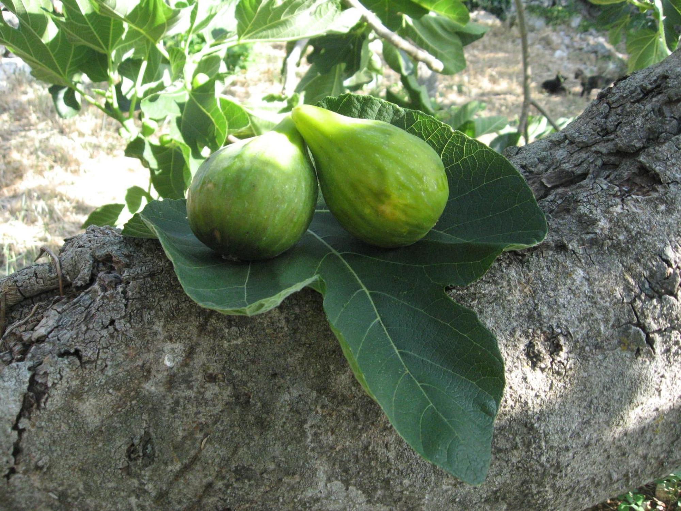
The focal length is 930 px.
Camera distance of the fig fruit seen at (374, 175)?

347 mm

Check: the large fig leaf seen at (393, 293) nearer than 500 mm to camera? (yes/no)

Yes

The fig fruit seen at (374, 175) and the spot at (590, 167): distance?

137 mm

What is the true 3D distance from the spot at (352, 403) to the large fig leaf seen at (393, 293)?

46 mm

